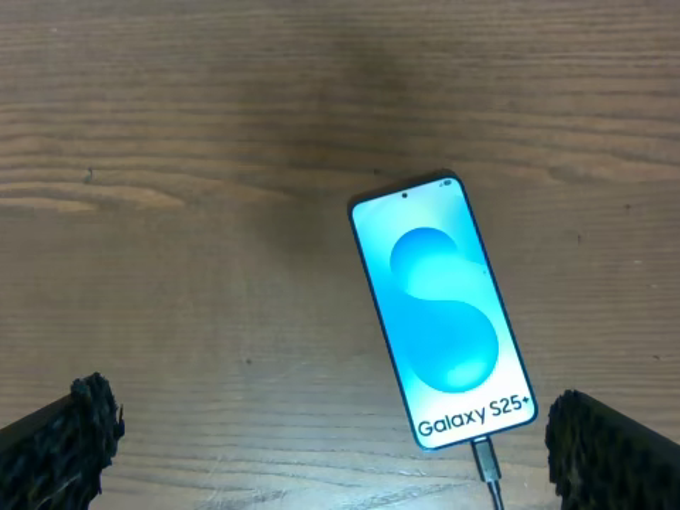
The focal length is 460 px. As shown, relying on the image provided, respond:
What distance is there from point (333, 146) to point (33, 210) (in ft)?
0.691

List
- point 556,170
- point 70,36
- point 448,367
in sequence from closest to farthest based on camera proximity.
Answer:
point 448,367, point 556,170, point 70,36

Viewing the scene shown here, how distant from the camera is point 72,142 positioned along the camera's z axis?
317 mm

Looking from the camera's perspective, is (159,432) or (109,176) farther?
(109,176)

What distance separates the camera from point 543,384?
284 mm

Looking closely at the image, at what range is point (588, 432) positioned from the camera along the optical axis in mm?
84

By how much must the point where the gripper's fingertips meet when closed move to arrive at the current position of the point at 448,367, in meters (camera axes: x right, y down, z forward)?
(0.067, 0.034, 0.181)

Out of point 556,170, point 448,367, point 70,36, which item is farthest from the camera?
point 70,36

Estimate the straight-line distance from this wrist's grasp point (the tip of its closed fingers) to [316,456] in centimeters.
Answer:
20.6

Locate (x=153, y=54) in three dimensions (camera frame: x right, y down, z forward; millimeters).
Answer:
(-134, -144, 327)

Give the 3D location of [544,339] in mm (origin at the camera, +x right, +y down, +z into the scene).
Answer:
(127, 53, 288)

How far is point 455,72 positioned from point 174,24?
8.03 inches

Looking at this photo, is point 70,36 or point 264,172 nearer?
point 264,172

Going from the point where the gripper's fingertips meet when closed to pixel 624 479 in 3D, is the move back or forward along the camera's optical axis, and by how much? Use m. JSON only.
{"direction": "back", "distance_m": 0.020}

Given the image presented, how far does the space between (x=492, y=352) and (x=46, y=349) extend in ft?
0.930

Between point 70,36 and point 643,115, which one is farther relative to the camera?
point 70,36

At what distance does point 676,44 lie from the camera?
0.316m

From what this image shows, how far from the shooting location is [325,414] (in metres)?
0.284

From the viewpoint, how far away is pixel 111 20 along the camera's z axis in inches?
13.09

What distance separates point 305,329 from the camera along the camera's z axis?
0.293 m

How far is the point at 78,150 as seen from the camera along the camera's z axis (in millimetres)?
316

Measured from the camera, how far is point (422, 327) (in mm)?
281

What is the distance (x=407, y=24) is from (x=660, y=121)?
18.3 centimetres

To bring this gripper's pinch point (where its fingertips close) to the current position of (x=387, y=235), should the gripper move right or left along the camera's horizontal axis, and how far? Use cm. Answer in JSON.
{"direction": "right", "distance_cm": 3.2}

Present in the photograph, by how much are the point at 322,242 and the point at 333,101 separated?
99 millimetres

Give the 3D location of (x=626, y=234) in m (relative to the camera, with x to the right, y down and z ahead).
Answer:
(0.184, -0.013, 0.297)
